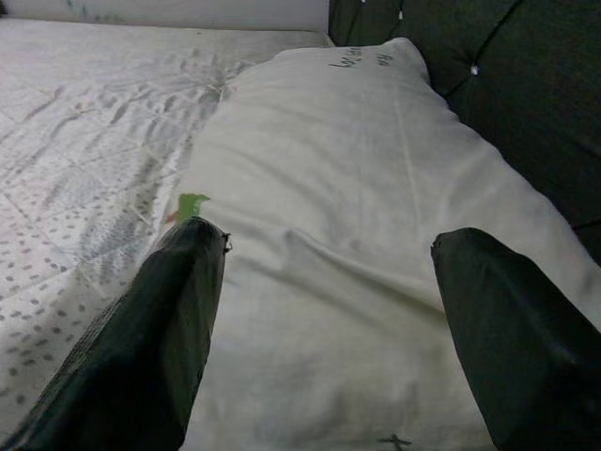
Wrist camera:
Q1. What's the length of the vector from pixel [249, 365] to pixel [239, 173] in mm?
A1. 145 millimeters

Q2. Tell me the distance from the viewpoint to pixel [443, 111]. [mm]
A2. 374 millimeters

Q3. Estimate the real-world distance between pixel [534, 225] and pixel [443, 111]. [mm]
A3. 181 millimeters

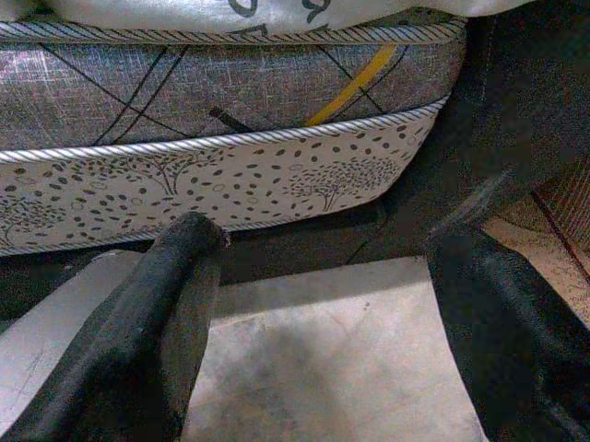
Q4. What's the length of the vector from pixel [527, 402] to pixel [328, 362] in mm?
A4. 547 millimeters

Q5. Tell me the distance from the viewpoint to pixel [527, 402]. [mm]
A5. 62 millimeters

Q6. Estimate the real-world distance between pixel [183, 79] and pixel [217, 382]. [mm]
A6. 460 millimeters

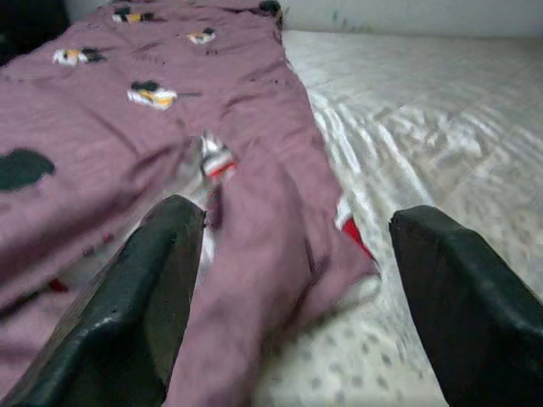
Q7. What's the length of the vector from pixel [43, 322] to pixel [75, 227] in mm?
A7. 67 millimeters

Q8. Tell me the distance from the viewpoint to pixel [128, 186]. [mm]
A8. 281 millimeters

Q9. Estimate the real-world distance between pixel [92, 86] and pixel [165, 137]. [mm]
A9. 262 millimeters

